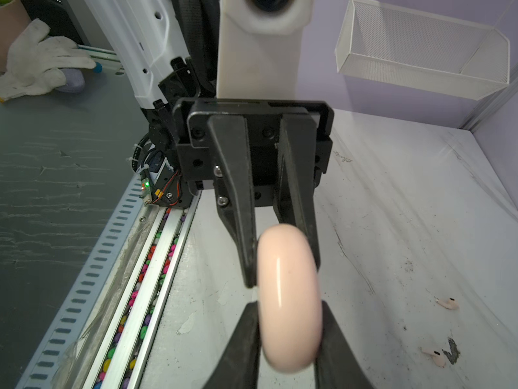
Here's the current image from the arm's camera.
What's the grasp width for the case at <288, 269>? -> 2.1 cm
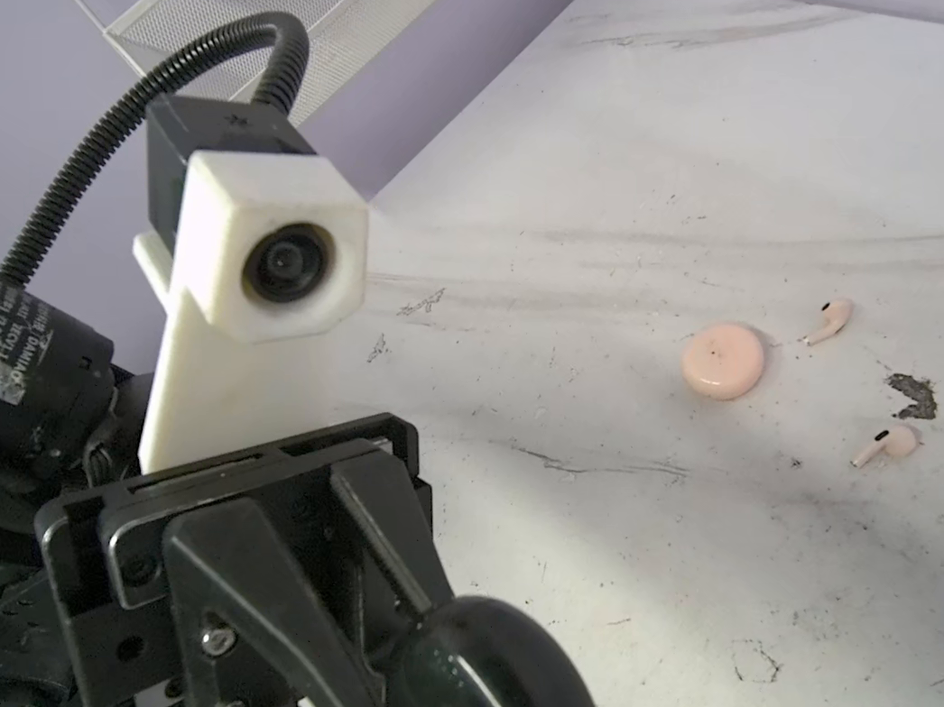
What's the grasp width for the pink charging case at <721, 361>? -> 5.0 cm
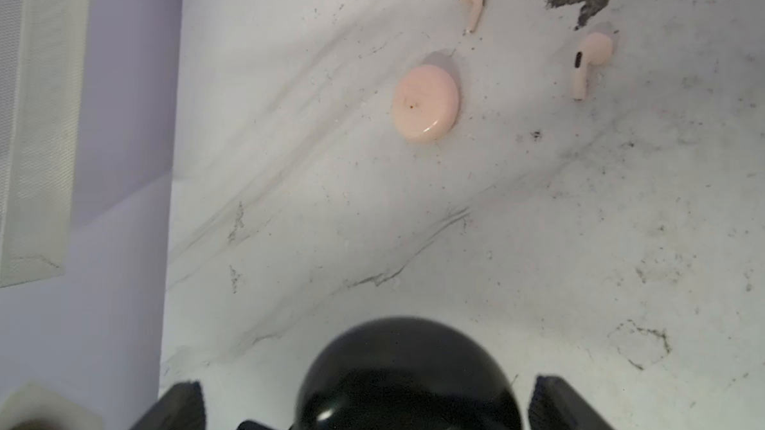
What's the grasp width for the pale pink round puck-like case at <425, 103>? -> 4.6 cm
